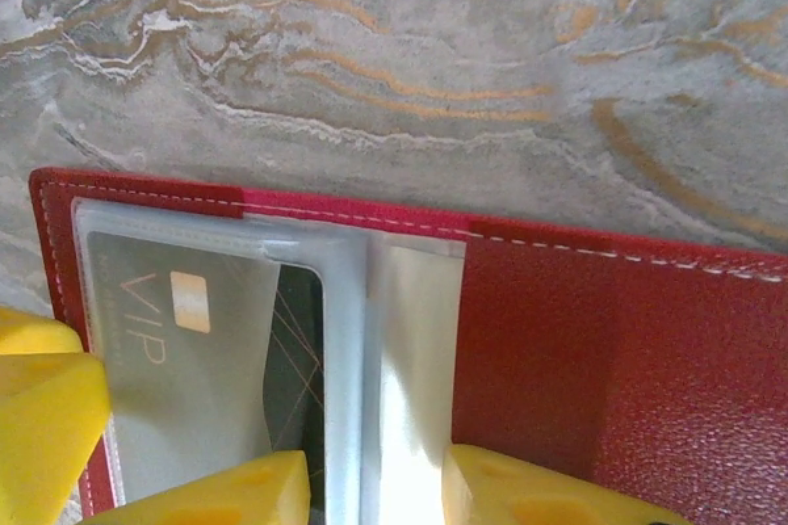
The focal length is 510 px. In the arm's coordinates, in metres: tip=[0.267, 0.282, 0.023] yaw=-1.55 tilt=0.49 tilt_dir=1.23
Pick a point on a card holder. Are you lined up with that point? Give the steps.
Card holder: pixel (578, 356)
Where the gripper would land: (384, 459)
Gap right in the image ≈ 0.032 m
Gap up in the image ≈ 0.026 m
Image right, in the arm's axes = (cos(yaw), sin(yaw)) = (cos(-1.55), sin(-1.55)) = (0.021, -1.000)
Image up, in the arm's axes = (-sin(yaw), cos(yaw)) = (1.000, 0.021)
Move = gap right × image right + gap up × image up = 0.032 × (0.021, -1.000) + 0.026 × (1.000, 0.021) = (0.027, -0.031) m
Goal = tip + move = (0.267, 0.282) + (0.027, -0.031) = (0.294, 0.251) m
Distance to move = √(0.027² + (-0.031)²) = 0.041 m
Lined up (within 0.02 m)? 0.041 ≥ 0.02, so no
